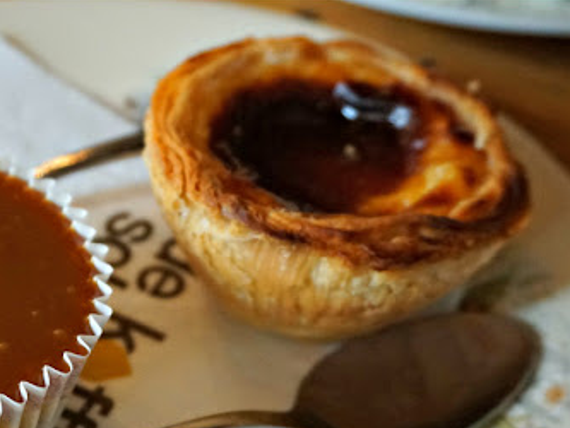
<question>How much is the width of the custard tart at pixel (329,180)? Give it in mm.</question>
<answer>Around 74 millimetres.</answer>
